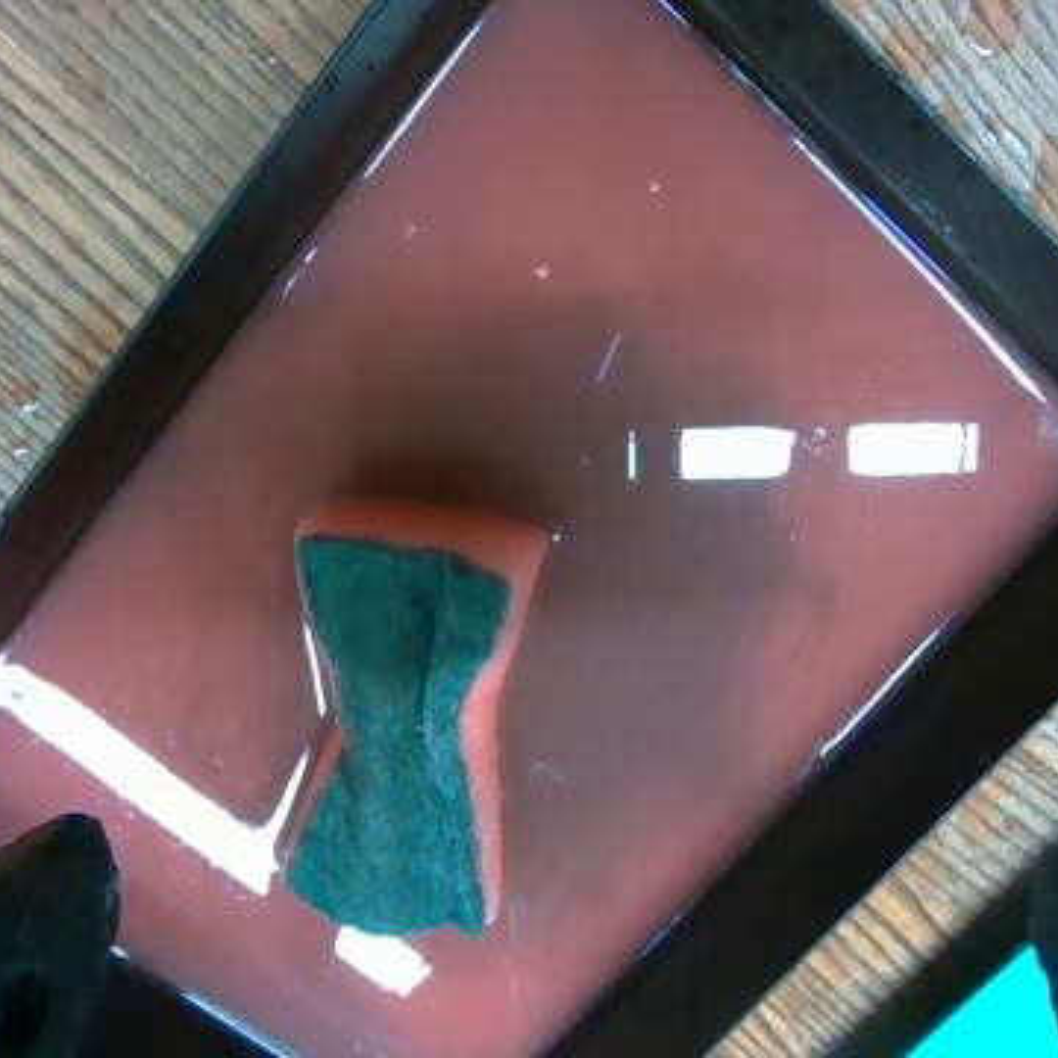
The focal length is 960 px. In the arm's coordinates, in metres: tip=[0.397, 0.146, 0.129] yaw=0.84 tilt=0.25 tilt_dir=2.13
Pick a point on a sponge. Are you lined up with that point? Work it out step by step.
Sponge: at (415, 571)
Going straight down, the gripper lands at: (538, 558)
Error right in the picture ≈ -0.025 m
Error up in the picture ≈ 0.003 m
Picture right, in the arm's axes = (cos(yaw), sin(yaw)) = (cos(0.84), sin(0.84)) = (0.667, 0.745)
Picture up, in the arm's axes = (-sin(yaw), cos(yaw)) = (-0.745, 0.667)
Move = error right × picture right + error up × picture up = -0.025 × (0.667, 0.745) + 0.003 × (-0.745, 0.667) = (-0.019, -0.017) m
Target = tip + move = (0.397, 0.146) + (-0.019, -0.017) = (0.378, 0.129) m
Distance to move = √((-0.019)² + (-0.017)²) = 0.025 m
Lined up (within 0.02 m)? 0.025 ≥ 0.02, so no
